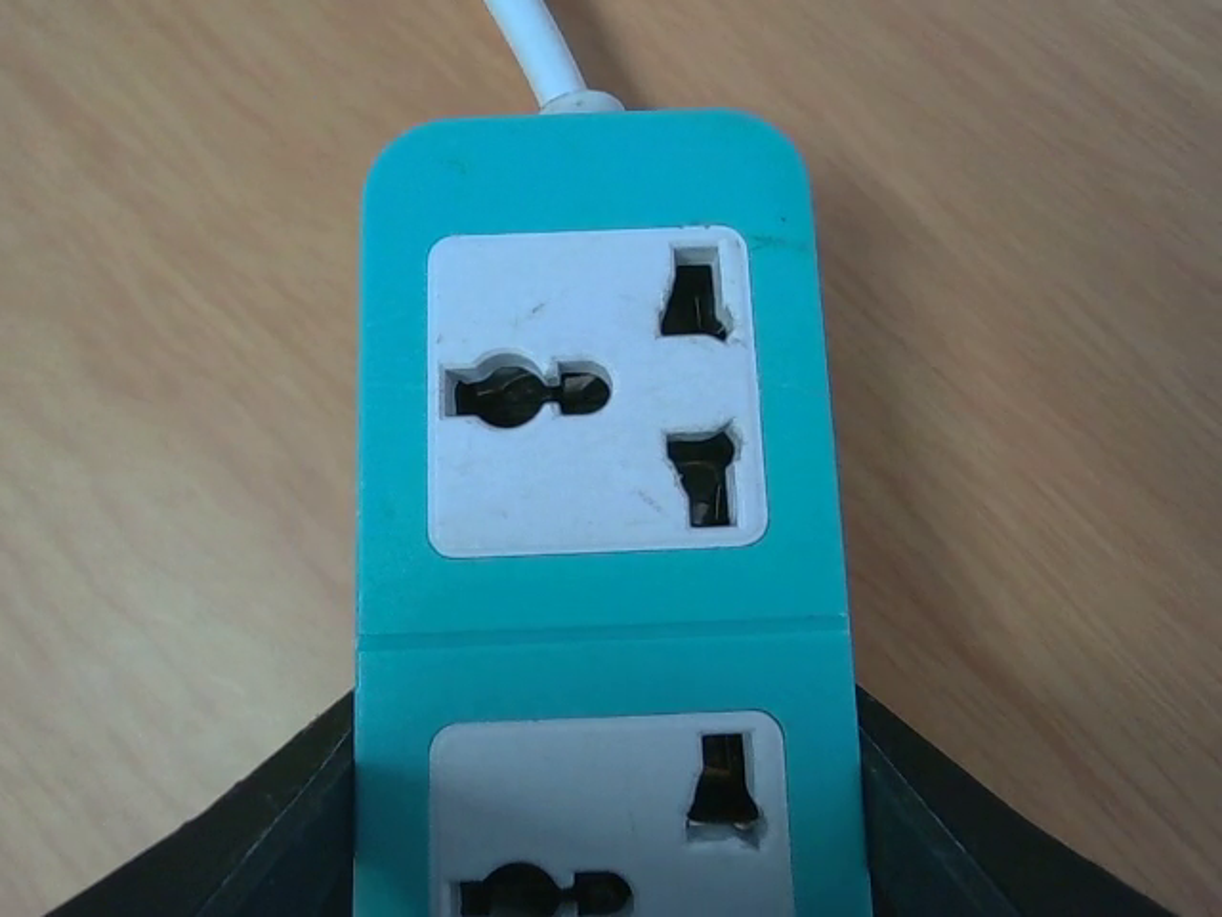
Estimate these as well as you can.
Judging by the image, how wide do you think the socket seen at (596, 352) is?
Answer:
roughly 3.3 cm
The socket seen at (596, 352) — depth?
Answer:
roughly 7.8 cm
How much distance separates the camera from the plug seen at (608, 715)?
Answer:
roughly 7.0 cm
